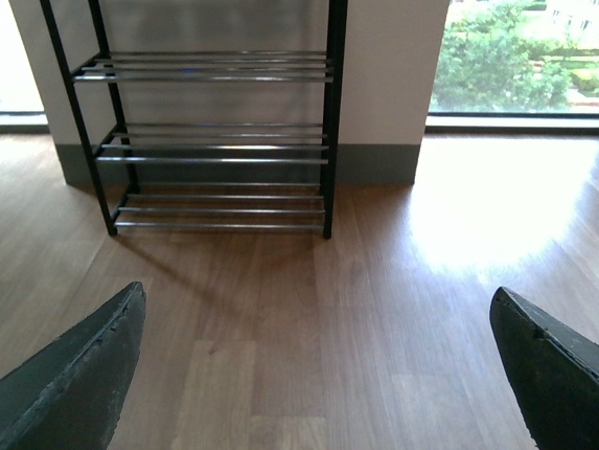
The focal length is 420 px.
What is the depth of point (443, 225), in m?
1.000
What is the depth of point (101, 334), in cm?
7.8
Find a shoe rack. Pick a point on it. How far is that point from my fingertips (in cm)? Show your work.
Where the fingertips would meet: at (317, 297), depth: about 10.0 cm
Shoe rack: at (297, 204), depth: about 108.0 cm
Ahead = object depth - fingertip depth = 108.0 - 10.0 = 98.0 cm
Right of the fingertips: about 2.5 cm
Down from the fingertips: about -2.0 cm
Distance = sqrt(ahead^2 + right^2 + down^2) = sqrt(98.0^2 + 2.5^2 + (-2.0)^2) = 98.1 cm
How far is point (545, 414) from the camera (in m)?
0.079
